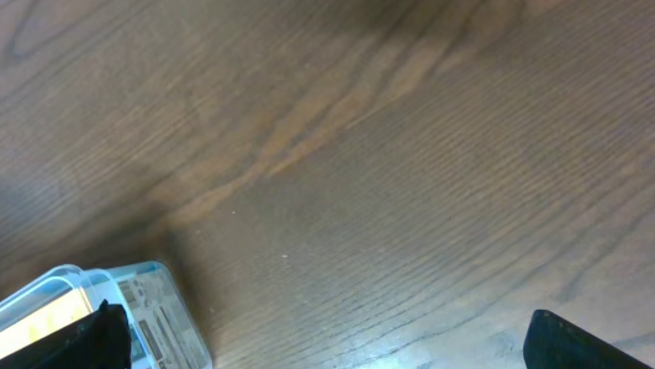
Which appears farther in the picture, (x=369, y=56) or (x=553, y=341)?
(x=369, y=56)

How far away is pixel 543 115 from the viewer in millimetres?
271

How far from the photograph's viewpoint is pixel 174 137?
1.131 ft

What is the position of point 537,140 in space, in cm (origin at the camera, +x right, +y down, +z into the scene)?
(14.2, -3.0, 27.2)

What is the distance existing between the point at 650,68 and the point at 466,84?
0.112m

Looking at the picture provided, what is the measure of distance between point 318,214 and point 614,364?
250 millimetres

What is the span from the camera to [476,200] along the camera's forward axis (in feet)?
0.923

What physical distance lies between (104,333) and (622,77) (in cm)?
31.3

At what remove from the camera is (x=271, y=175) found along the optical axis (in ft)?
1.055

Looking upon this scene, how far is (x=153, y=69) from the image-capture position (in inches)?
13.79

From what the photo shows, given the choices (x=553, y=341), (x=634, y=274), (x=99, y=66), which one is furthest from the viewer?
(x=99, y=66)

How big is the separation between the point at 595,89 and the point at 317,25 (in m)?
0.200

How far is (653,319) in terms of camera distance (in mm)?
253

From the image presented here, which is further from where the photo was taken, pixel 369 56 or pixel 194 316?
pixel 194 316

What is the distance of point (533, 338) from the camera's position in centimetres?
9.2

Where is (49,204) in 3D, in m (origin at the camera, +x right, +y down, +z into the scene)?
(-0.267, 0.019, 0.381)

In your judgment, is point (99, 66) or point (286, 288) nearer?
point (286, 288)

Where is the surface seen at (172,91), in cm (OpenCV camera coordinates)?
(-13.4, -8.0, 34.6)

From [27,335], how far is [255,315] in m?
0.159

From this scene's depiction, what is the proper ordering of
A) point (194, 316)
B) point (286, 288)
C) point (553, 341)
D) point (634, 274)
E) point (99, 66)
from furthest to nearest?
point (99, 66) → point (194, 316) → point (286, 288) → point (634, 274) → point (553, 341)

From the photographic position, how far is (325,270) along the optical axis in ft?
1.017

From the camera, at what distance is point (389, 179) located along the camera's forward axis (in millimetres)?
297
